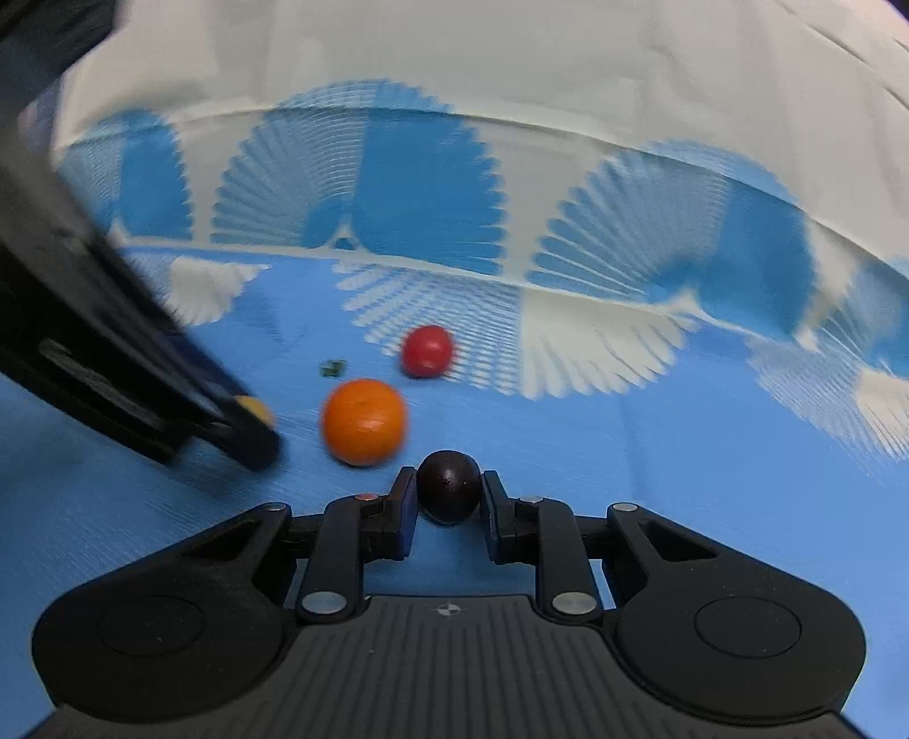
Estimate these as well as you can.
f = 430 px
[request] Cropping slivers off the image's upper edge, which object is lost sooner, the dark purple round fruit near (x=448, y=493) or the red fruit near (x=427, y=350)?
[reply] The red fruit
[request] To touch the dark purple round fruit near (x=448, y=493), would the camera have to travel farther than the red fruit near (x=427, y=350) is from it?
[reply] No
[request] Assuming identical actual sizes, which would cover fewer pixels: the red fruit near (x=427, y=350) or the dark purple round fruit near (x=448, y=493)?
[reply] The red fruit
